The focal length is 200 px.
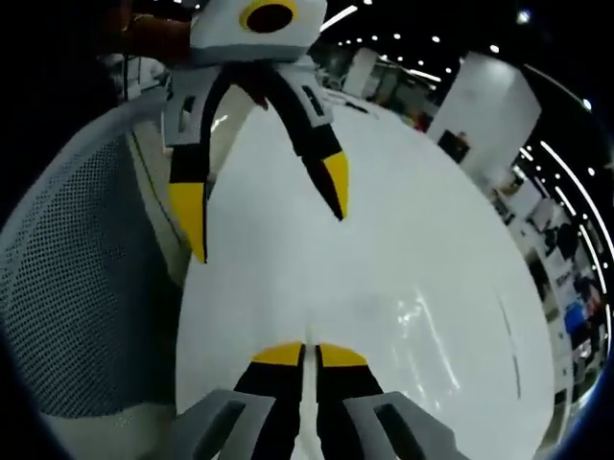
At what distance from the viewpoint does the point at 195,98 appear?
0.257 ft

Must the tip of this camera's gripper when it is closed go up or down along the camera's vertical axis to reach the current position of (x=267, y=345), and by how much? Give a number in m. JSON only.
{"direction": "down", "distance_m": 0.034}

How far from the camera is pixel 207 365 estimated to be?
0.135 metres

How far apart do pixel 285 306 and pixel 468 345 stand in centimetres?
28.6

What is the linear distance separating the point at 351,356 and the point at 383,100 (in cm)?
457.9

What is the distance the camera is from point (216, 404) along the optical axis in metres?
0.044

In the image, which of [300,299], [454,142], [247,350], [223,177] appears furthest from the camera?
[454,142]

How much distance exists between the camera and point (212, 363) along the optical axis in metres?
0.138

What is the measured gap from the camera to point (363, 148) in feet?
1.650

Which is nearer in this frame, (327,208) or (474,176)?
(327,208)

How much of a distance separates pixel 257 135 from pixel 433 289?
17.54 inches

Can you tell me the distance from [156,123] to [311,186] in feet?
0.820

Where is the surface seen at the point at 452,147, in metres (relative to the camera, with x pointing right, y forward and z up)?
(1.695, 1.713, 1.142)

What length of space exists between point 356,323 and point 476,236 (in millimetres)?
494

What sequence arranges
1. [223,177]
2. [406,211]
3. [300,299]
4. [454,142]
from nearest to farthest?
[300,299], [223,177], [406,211], [454,142]

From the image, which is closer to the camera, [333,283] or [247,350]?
[247,350]

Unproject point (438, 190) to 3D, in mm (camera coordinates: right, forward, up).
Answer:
(405, 512, 168)

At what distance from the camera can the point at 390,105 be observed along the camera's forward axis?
10.341ft

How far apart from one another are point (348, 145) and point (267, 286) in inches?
17.52

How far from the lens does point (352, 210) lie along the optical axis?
1.013 ft

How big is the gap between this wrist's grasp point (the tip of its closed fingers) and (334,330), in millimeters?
69

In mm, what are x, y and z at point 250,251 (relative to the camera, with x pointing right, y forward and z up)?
(-61, 217, -7)

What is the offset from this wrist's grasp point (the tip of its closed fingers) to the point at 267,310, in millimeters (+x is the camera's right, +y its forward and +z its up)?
(-49, 54, -7)

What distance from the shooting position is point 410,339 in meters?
0.198

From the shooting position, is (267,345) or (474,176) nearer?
(267,345)

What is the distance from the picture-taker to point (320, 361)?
8.6 cm

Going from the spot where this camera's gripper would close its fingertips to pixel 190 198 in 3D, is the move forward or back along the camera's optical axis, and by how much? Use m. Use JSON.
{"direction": "back", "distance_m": 0.027}
